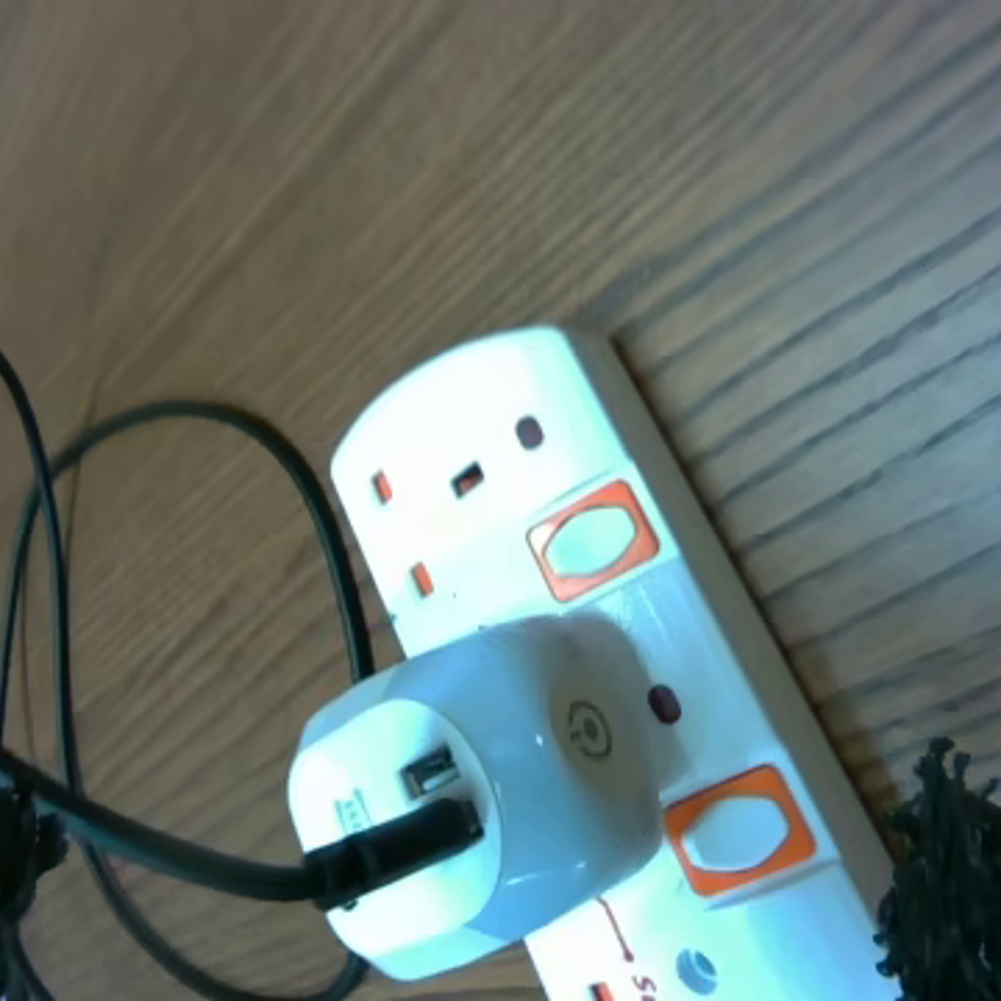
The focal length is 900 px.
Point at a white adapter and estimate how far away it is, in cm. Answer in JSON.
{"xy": [490, 721], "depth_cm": 13.7}
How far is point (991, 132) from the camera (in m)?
0.14
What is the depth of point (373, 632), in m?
0.24
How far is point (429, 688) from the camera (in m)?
0.14
